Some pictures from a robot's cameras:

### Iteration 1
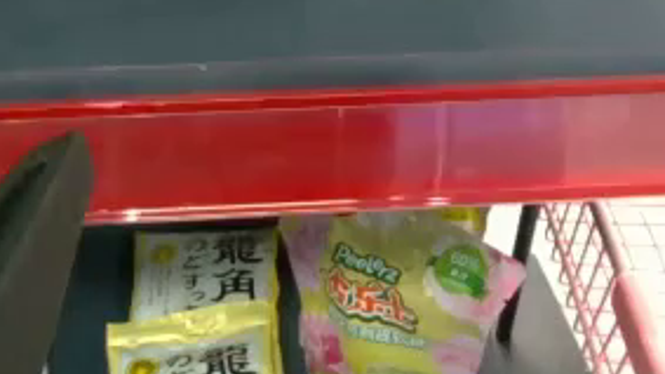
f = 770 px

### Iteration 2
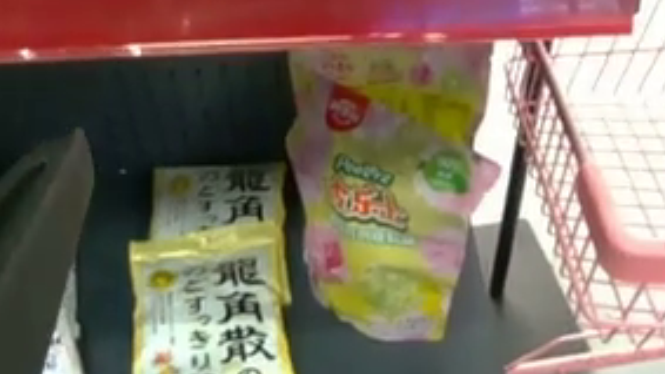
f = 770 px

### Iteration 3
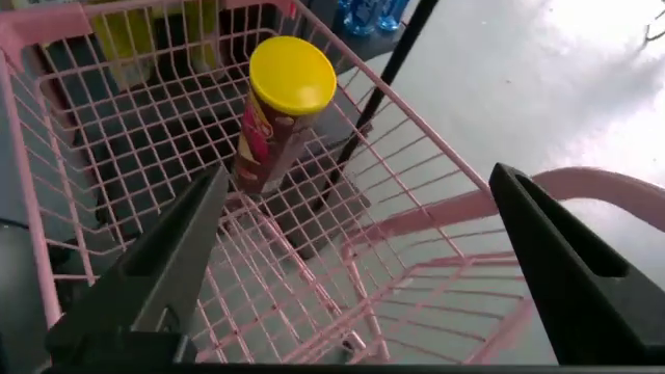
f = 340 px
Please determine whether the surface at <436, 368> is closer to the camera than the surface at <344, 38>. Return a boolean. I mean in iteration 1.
False
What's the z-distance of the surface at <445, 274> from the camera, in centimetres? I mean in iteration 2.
Roughly 58.6 centimetres.
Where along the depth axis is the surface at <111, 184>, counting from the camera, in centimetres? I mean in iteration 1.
I'd say 24.0 centimetres.
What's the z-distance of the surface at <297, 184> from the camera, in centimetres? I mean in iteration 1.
Roughly 24.3 centimetres.
